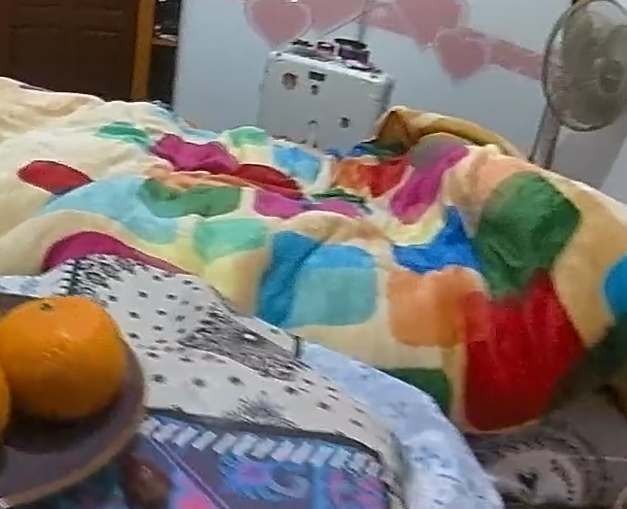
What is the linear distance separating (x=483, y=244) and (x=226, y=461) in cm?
53.6

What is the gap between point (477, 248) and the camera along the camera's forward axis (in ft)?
2.424

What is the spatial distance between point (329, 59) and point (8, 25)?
5.250ft

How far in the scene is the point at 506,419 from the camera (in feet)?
1.849

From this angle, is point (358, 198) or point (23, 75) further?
point (23, 75)

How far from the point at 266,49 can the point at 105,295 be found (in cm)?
175.5

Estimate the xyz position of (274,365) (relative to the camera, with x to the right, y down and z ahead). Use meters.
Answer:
(-0.024, 0.070, 0.377)

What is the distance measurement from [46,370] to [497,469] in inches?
19.68

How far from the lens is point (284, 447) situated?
0.298 m

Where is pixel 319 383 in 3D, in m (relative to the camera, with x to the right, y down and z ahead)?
(0.005, 0.079, 0.370)

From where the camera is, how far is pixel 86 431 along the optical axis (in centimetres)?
25.6

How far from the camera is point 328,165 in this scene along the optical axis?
3.640ft

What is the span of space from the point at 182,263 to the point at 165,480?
331mm

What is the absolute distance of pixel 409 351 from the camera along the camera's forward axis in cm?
55.8

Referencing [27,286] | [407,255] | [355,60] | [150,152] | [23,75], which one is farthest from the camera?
[23,75]

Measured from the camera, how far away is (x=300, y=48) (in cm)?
181.9

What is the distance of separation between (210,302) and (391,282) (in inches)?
8.73

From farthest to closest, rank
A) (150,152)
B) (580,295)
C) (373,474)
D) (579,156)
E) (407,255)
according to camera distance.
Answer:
(579,156) > (150,152) > (407,255) > (580,295) > (373,474)

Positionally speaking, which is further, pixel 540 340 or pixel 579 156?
pixel 579 156

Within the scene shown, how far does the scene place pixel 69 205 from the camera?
0.535 metres

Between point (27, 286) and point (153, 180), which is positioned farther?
point (153, 180)

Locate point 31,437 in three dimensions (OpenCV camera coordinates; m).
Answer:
(-0.130, 0.084, 0.248)

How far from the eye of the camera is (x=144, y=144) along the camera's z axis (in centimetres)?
89.8
